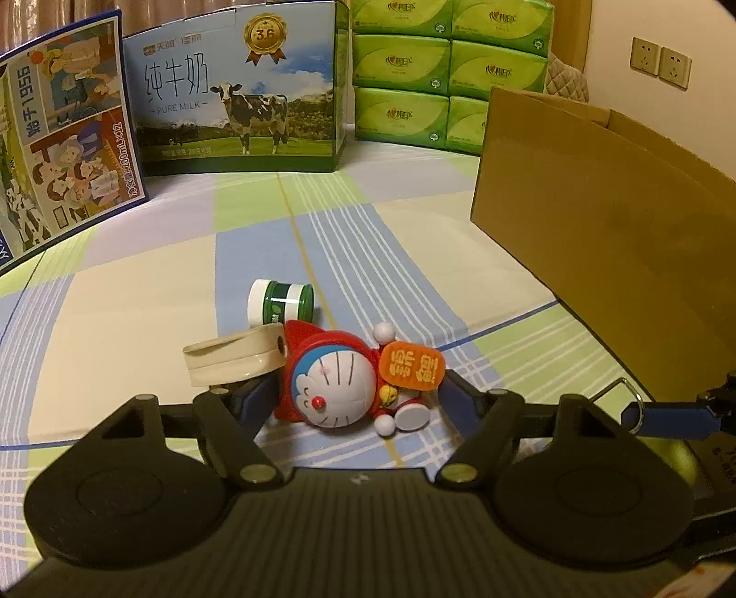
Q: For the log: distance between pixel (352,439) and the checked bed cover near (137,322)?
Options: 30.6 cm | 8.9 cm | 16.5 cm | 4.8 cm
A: 16.5 cm
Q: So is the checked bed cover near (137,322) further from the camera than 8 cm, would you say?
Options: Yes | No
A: Yes
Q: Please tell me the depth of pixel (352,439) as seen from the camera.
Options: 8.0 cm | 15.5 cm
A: 15.5 cm
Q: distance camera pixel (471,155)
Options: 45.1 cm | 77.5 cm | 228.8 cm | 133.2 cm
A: 45.1 cm
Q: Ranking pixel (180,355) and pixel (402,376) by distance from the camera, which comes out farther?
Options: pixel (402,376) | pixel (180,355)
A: pixel (180,355)
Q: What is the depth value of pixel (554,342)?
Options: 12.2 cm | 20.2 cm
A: 20.2 cm
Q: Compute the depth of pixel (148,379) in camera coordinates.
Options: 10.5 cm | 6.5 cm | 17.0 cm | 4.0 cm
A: 17.0 cm
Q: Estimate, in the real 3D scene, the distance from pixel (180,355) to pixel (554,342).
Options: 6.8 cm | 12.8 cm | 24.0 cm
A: 24.0 cm
